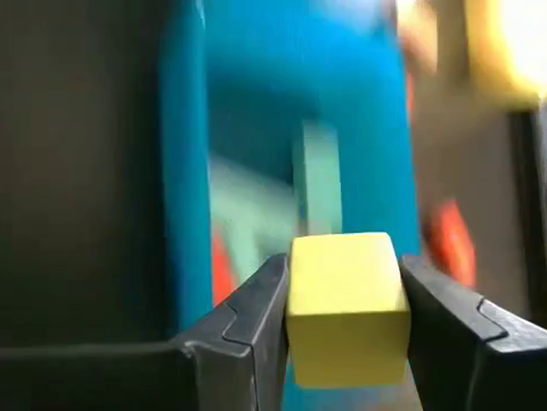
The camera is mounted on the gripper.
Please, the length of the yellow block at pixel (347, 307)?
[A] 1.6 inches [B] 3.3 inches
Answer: A
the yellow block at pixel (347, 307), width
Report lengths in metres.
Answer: 0.027 metres
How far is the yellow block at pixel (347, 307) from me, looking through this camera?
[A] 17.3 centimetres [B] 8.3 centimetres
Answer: B
